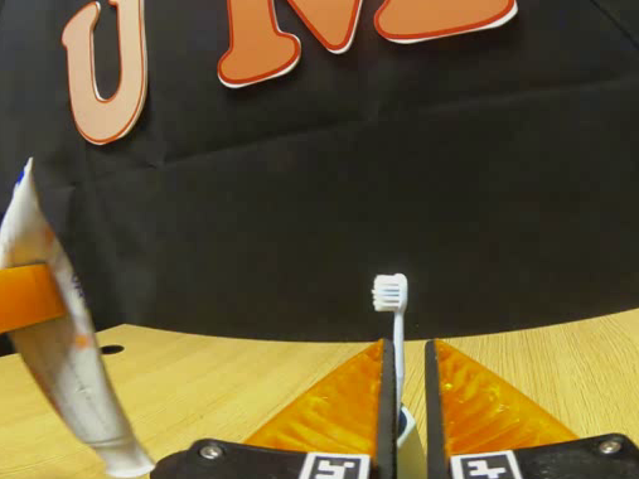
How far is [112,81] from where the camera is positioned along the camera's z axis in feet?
1.935

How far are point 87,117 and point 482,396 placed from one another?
2.588ft

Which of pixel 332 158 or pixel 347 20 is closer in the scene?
pixel 347 20

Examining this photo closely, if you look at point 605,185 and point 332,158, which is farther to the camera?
point 332,158

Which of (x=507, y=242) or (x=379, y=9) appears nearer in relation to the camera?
(x=379, y=9)

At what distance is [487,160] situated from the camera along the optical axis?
0.403 meters

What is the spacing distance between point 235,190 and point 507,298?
1.280ft

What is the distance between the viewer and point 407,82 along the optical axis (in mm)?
403

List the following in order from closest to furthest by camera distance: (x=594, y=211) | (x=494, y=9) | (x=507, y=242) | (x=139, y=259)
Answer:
1. (x=494, y=9)
2. (x=594, y=211)
3. (x=507, y=242)
4. (x=139, y=259)

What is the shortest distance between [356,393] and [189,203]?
1.750 ft

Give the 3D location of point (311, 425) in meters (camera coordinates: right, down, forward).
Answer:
(-0.005, 0.058, 0.100)

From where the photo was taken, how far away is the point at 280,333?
622mm

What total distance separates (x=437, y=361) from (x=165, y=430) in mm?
372

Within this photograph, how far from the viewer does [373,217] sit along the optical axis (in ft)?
1.592

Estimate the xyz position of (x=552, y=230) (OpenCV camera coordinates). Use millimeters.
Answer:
(260, -4, 403)

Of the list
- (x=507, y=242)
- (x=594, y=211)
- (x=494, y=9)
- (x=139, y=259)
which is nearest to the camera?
(x=494, y=9)

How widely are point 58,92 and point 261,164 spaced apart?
55.9cm

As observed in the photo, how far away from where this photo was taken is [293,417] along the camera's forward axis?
0.342ft

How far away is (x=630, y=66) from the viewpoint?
0.956ft

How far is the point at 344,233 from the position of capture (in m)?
0.510

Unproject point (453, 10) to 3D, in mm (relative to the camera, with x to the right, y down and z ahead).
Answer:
(133, -271, 345)

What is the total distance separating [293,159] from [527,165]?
0.281m

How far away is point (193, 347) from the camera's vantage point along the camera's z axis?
65.2cm
